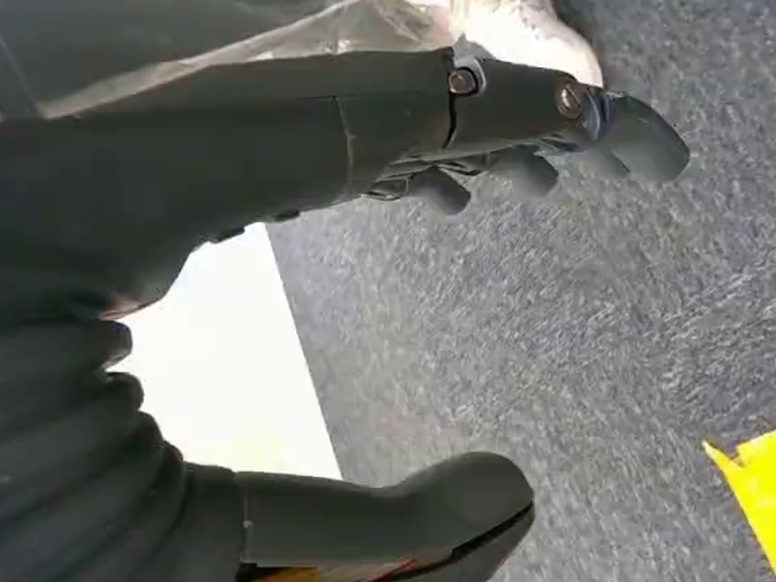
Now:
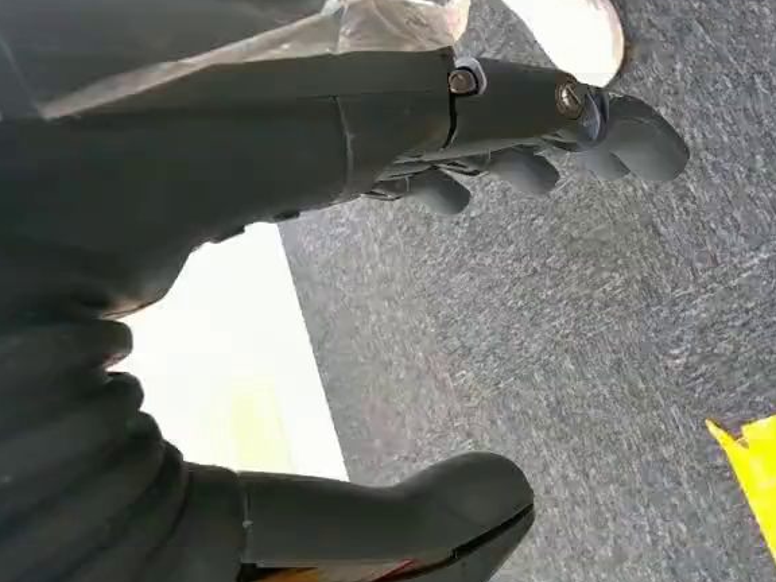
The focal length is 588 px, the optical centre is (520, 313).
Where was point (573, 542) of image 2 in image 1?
[579, 572]
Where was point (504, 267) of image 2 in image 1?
[499, 301]
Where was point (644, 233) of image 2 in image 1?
[632, 261]
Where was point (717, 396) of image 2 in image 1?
[711, 417]
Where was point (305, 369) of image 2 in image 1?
[308, 412]
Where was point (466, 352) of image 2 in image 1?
[466, 386]
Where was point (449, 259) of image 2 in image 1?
[446, 295]
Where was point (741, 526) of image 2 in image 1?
[743, 546]
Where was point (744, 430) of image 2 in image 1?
[739, 449]
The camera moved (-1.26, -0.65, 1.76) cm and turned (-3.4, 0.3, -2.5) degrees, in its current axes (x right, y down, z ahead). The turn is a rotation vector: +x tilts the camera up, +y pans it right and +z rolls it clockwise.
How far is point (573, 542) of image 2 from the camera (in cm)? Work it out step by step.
Same point in image 1: (579, 572)
Lens distortion: small
Without the rotation = (579, 572) rotated by (3.4, -0.3, 2.5) degrees = (564, 533)
Shift in x = 564 − 573 = -9 px, too small to triangulate
Depth by eye ≈ 93.1 cm
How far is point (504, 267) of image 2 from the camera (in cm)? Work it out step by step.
Same point in image 1: (499, 301)
Lens distortion: small
Without the rotation = (499, 301) rotated by (3.4, -0.3, 2.5) degrees = (497, 265)
Shift in x = 497 − 504 = -7 px, too small to triangulate
Depth by eye ≈ 99.7 cm
